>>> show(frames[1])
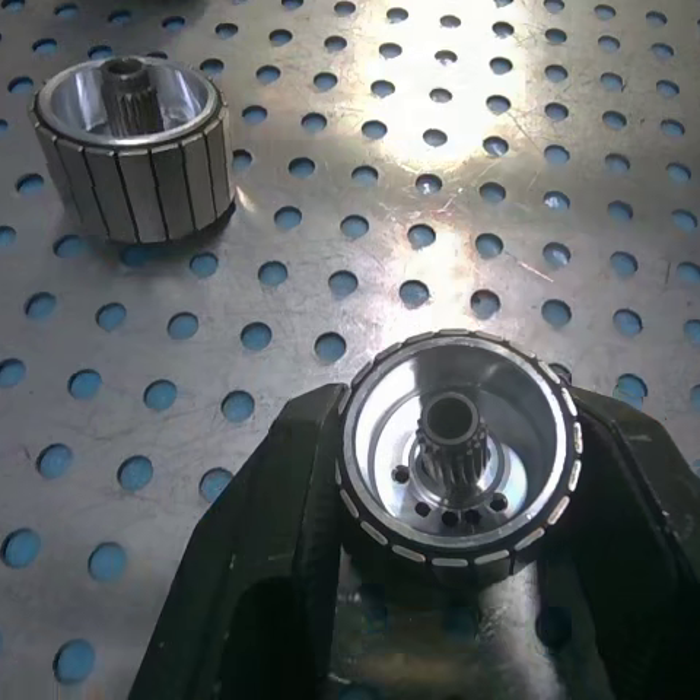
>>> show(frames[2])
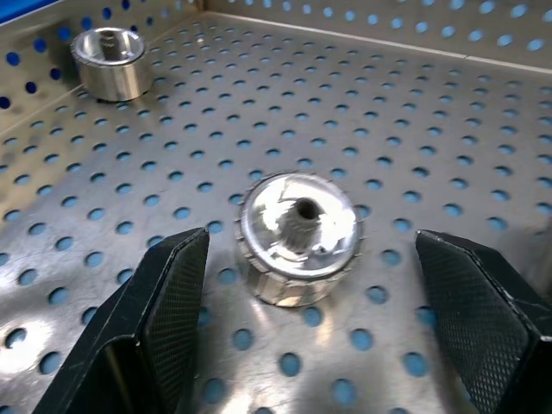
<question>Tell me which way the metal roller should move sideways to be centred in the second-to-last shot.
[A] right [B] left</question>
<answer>A</answer>
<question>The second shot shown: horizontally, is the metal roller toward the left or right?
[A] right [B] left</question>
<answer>B</answer>
